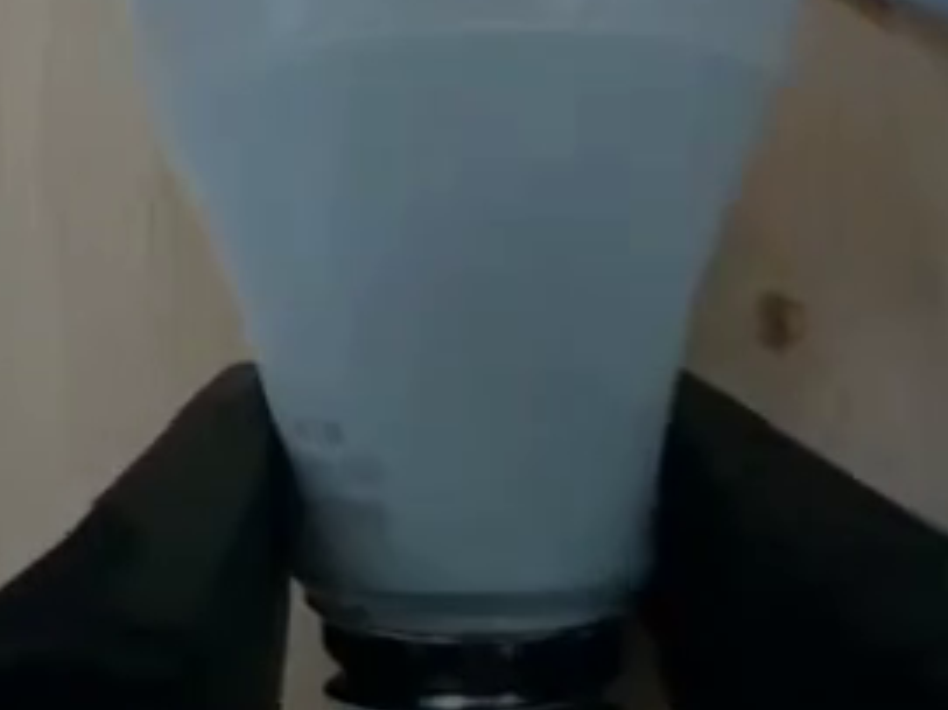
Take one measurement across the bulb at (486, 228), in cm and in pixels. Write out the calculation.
True size: about 4.3 cm
Edges: (172, 151), (698, 281)
Apparent size = sqrt((698 - 172)^2 + (281 - 151)^2) = 542 px
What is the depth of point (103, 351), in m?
0.133
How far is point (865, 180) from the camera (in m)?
0.112
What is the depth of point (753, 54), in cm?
8.7
